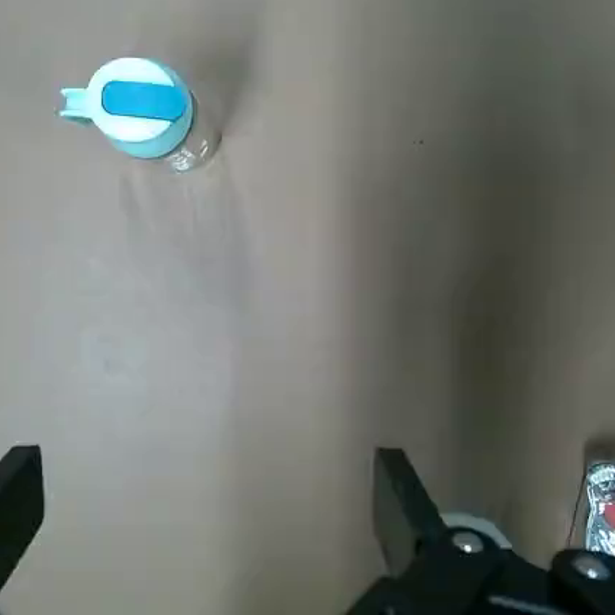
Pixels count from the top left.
State whether the bottle at (138, 100) appears left or right of the gripper. Left.
For the hand to aim right at the bottle at (138, 100), up or down according to its camera? Up.
What distance along the pointing axis separates the jaws from the bottle at (138, 100), in millimetres? 221 mm.
